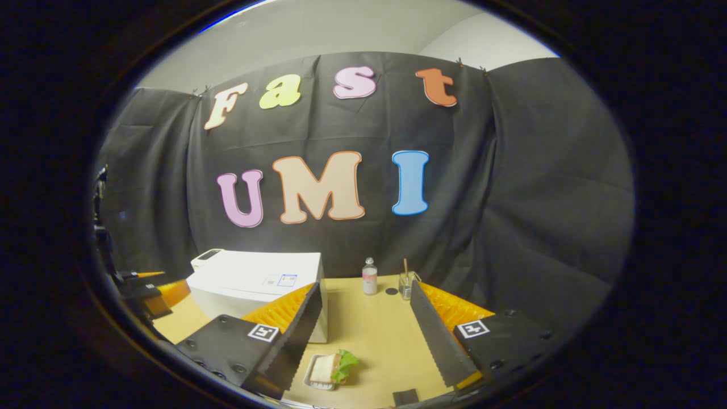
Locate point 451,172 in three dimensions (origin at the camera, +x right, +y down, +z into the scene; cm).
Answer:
(38.7, -18.9, 71.8)

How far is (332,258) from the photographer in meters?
0.802

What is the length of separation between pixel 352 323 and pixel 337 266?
33.7 centimetres

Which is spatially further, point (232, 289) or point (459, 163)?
point (459, 163)

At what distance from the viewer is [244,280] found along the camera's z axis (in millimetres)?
401

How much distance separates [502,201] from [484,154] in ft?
0.907

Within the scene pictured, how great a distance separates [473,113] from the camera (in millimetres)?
640

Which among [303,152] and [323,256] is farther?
[323,256]

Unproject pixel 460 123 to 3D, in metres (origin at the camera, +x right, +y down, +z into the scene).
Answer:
(0.450, -0.455, 0.663)

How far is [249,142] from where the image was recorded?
64.4cm

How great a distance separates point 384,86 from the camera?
1.996ft

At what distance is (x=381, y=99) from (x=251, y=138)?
597mm

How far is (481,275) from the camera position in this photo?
2.551 ft

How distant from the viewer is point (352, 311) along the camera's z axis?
60.0 centimetres

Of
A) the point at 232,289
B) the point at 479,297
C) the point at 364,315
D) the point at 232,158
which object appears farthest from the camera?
the point at 479,297

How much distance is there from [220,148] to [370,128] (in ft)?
2.383

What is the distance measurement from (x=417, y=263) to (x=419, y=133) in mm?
678

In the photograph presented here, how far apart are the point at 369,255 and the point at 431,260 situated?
1.053ft

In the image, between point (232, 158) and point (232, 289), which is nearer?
point (232, 289)

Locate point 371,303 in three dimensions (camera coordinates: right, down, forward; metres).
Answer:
(0.036, 0.426, 0.652)

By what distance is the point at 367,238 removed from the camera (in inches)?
30.91

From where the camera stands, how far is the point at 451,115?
655 mm

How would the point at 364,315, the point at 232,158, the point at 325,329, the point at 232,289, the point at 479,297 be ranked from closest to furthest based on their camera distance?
1. the point at 232,289
2. the point at 325,329
3. the point at 364,315
4. the point at 232,158
5. the point at 479,297
